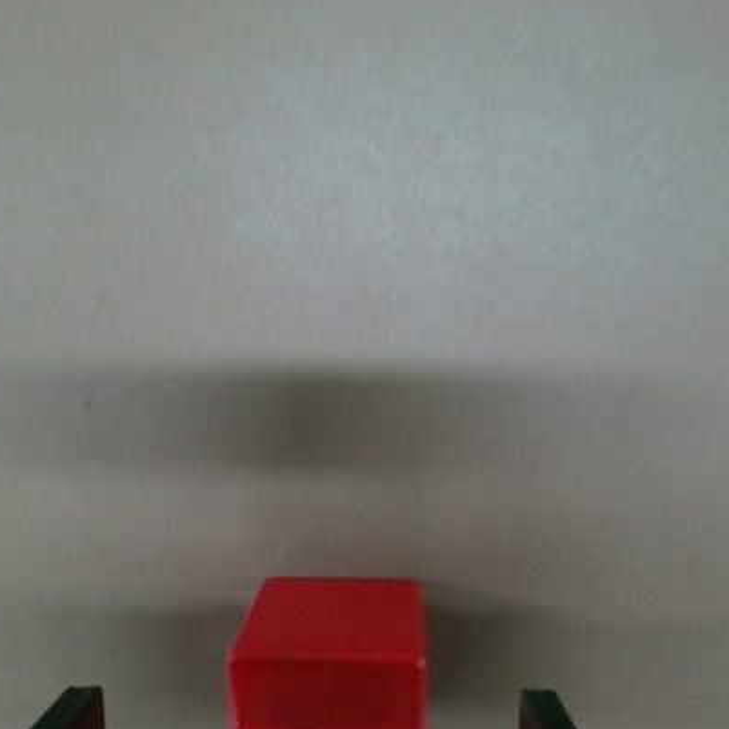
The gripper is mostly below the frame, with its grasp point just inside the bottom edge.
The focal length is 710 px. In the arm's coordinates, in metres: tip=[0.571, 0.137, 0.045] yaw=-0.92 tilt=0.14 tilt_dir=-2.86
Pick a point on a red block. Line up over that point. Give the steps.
Red block: at (326, 700)
Where the gripper would land: (317, 688)
Gap right in the picture ≈ 0.001 m
Gap up in the picture ≈ -0.003 m
Picture right, in the arm's axes = (cos(yaw), sin(yaw)) = (cos(-0.92), sin(-0.92)) = (0.606, -0.796)
Picture up, in the arm's axes = (-sin(yaw), cos(yaw)) = (0.796, 0.606)
Move = gap right · picture right + gap up · picture up = 0.001 · (0.606, -0.796) + (-0.003) · (0.796, 0.606) = (-0.002, -0.003) m
Goal = tip + move = (0.571, 0.137) + (-0.002, -0.003) = (0.569, 0.134) m
Distance to move = √((-0.002)² + (-0.003)²) = 0.004 m
Lined up already (within 0.02 m)? 0.004 < 0.02, so yes
